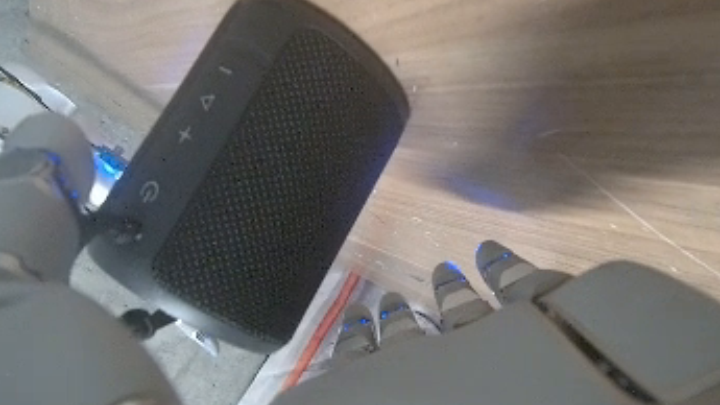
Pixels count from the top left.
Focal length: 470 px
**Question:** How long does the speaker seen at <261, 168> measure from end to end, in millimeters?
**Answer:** 101 mm.

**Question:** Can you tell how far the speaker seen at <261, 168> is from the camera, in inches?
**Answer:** 5.8 in.

